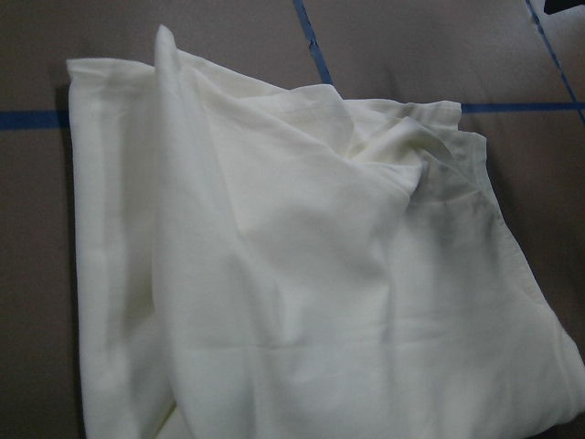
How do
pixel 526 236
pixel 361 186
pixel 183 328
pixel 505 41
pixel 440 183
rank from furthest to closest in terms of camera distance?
pixel 505 41, pixel 526 236, pixel 440 183, pixel 361 186, pixel 183 328

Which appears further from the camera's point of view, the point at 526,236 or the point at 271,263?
the point at 526,236

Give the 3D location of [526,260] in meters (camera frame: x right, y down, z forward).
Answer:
(0.204, 0.033, 0.371)

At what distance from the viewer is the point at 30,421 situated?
0.175 m

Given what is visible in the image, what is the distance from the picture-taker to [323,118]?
0.966 feet

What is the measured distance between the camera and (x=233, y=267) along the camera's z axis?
0.215m

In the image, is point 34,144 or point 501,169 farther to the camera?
point 501,169

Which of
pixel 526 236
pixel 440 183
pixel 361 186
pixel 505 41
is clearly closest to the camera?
pixel 361 186

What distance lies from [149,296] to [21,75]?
13.2cm

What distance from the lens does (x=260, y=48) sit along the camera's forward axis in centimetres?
30.6

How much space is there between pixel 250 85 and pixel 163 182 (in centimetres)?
10.0

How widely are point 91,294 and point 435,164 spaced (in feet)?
0.902

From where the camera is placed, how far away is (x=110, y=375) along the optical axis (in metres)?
0.193

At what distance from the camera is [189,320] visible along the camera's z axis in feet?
0.649

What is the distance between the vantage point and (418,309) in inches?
11.43

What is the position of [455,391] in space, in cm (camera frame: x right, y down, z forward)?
(10.8, 11.2, 28.1)

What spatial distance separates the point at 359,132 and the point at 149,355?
0.209 metres

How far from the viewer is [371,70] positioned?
14.16 inches

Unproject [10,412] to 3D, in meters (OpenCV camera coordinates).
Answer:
(-0.116, 0.078, 0.173)

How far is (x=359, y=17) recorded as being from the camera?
1.233ft

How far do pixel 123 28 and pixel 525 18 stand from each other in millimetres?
520

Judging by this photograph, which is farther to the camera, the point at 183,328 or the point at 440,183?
the point at 440,183

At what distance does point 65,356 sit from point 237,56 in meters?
0.212
